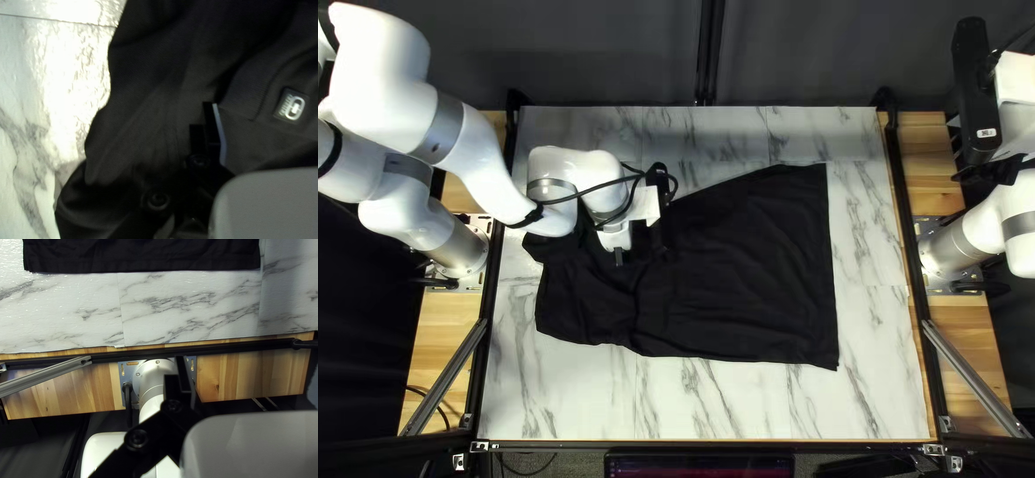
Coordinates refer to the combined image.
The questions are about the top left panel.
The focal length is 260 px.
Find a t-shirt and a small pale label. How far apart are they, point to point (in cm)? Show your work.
T-shirt: at (149, 95), depth ≈ 18.5 cm
Small pale label: at (292, 105), depth ≈ 18.3 cm
Gap across the image ≈ 10.1 cm
Depth gap = 18.5 - 18.3 = 0.2 cm
Straight-line distance = √(gap across the image² + depth gap²) = √(10.1² + 0.2²) = 10.1 cm
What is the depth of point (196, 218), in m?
0.105
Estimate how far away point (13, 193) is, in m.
0.239
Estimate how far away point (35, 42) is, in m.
0.176
